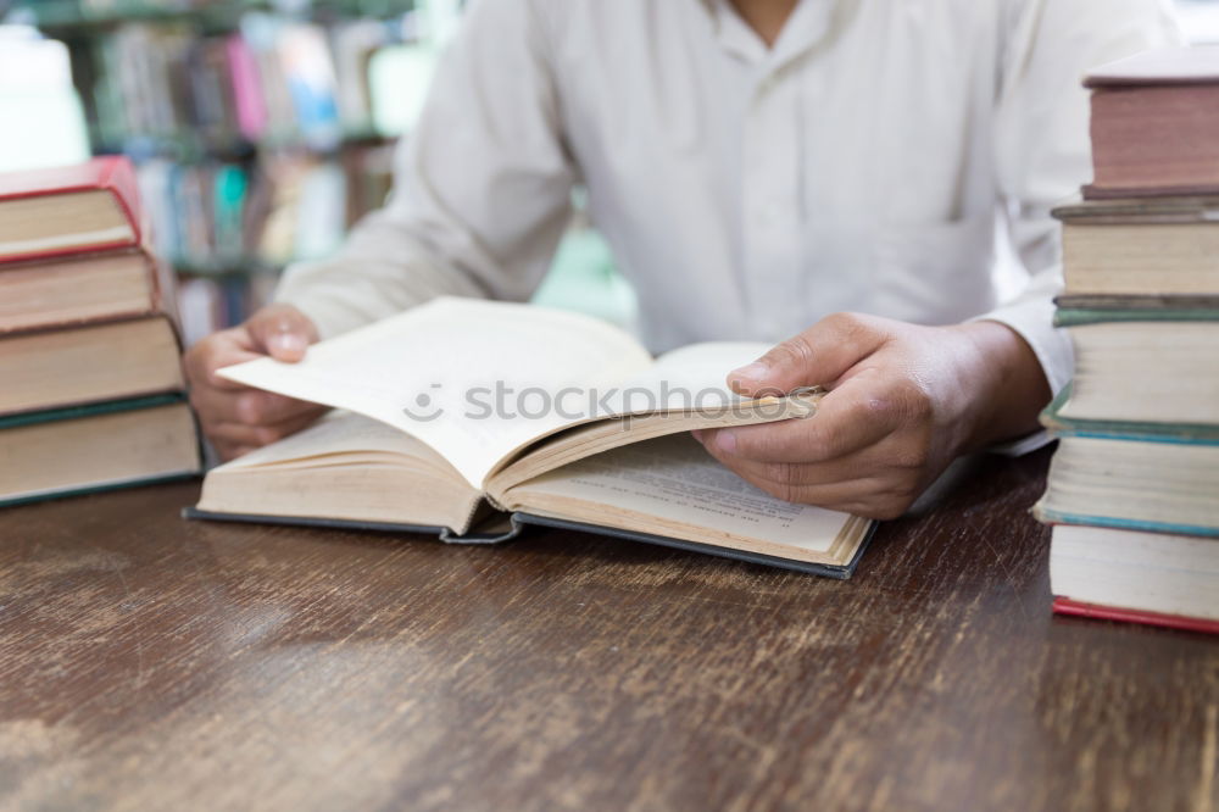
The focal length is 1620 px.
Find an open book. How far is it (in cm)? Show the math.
Location: (521, 439)
Endpoints: (223, 376), (867, 522)
Apparent size = √((867 - 223)² + (522 - 376)²) = 660 px
Real size ≈ 31.0 cm
Depth = focal length · real size / apparent size = 1620 · 31.0 / 660 = 76.1 cm
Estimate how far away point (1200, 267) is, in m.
0.585
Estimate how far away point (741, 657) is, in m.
0.628
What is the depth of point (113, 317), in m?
0.844
